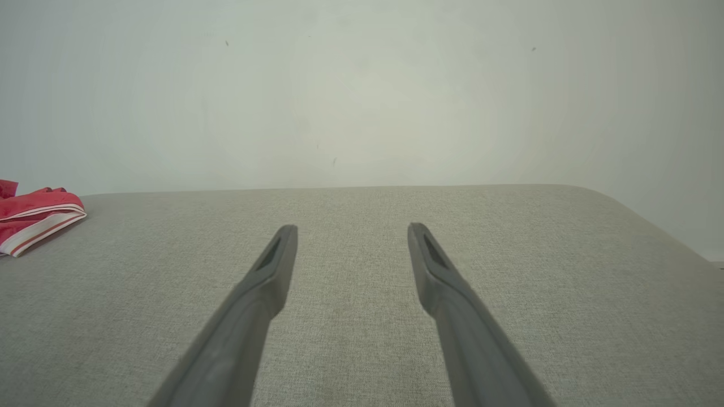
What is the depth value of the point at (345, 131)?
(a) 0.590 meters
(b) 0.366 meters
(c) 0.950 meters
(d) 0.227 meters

a

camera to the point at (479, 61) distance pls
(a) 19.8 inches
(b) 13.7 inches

a

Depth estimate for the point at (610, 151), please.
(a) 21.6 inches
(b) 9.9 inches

a

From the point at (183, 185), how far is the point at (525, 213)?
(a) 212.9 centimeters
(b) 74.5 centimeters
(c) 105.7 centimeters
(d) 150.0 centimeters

b

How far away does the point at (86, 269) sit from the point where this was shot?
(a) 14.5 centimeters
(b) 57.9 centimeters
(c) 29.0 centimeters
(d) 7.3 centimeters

c

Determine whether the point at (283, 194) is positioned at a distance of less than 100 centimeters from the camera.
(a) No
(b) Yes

b

